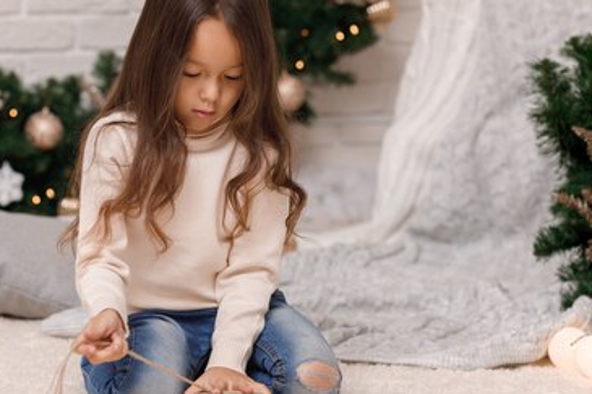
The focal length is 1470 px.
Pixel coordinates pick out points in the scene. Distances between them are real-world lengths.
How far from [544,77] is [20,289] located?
3.21 feet

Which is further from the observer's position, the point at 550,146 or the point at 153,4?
the point at 550,146

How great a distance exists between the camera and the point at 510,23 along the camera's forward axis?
3.15m

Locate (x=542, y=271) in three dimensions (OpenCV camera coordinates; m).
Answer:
(0.48, 0.14, 2.86)

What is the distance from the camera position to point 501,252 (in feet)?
9.89

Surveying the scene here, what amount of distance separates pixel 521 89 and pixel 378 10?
1.52ft

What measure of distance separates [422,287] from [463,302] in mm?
133

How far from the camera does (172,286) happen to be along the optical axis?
202 cm

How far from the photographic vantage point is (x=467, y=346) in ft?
7.57

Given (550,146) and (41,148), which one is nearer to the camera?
(550,146)

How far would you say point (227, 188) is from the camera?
1.97 metres

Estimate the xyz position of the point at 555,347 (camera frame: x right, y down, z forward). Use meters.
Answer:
(0.39, 0.23, 2.25)

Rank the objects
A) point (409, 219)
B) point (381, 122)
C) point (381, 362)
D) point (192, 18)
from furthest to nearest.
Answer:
point (381, 122) → point (409, 219) → point (381, 362) → point (192, 18)

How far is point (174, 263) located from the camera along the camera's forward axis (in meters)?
2.00

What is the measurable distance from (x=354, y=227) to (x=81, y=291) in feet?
4.68

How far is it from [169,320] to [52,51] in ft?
5.03

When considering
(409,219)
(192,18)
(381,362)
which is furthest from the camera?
(409,219)

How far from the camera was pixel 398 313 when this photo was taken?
8.46ft

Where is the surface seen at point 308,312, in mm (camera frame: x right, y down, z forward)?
(22, 200, 2554)

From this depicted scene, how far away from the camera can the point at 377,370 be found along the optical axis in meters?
2.24

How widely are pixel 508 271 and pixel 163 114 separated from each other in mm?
1180

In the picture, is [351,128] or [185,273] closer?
[185,273]

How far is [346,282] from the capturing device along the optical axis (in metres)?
2.79
